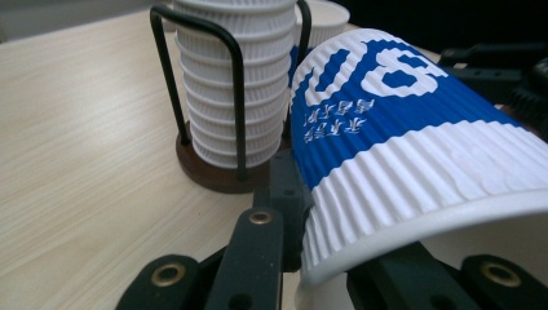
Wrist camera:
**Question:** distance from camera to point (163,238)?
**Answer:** I'd estimate 19.4 cm.

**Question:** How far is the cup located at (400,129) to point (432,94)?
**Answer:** Estimated: 1.6 cm.

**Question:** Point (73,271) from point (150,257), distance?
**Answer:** Estimated: 4.6 cm.

